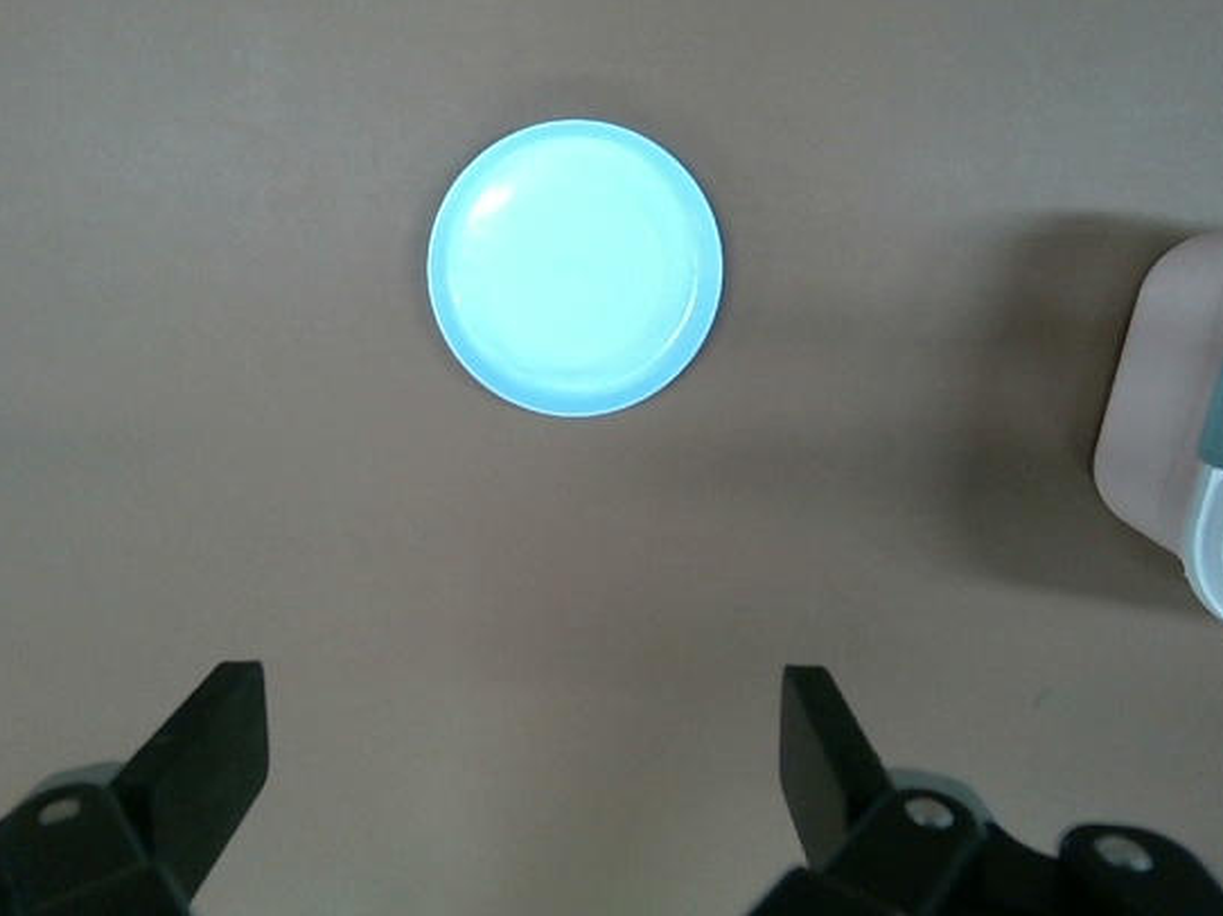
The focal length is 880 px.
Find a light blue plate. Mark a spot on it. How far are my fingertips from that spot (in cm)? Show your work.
Where the fingertips would meet: pixel (523, 714), depth: about 16.4 cm
Light blue plate: pixel (574, 267), depth: about 56.6 cm
Ahead = object depth - fingertip depth = 56.6 - 16.4 = 40.2 cm
Right of the fingertips: about 0.8 cm
Down from the fingertips: about -13.8 cm
Straight-line distance = sqrt(ahead^2 + right^2 + down^2) = sqrt(40.2^2 + 0.8^2 + (-13.8)^2) = 42.5 cm
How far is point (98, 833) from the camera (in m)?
0.102
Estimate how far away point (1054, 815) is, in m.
0.640
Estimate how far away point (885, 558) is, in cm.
60.5
